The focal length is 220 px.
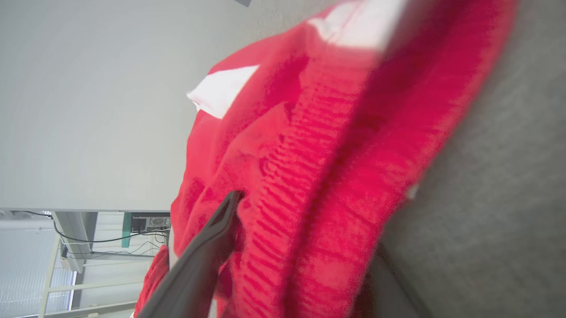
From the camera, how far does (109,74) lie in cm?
50.6

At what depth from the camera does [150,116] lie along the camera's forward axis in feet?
2.056

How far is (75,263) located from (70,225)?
50.0 cm

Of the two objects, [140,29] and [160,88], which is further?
[160,88]

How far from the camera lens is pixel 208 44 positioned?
50.2cm

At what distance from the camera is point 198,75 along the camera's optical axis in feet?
1.827

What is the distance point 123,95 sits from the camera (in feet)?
1.828

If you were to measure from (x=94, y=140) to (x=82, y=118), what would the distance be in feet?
0.283

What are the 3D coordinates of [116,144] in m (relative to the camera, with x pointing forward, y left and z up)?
(0.679, 0.529, 0.102)

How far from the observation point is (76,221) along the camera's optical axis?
40.06 inches

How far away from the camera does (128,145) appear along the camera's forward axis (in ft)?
2.281

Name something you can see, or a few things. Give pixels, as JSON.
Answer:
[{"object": "red cloth", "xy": [309, 155]}]

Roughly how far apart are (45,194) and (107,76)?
631 millimetres

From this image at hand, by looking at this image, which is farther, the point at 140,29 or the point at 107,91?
the point at 107,91

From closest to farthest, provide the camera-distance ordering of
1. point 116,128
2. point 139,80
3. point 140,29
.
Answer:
point 140,29
point 139,80
point 116,128

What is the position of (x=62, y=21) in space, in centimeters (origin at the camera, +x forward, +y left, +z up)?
(40.0, 44.0, 31.0)

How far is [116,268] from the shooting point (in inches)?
84.22

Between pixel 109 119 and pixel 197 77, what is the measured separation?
289 millimetres
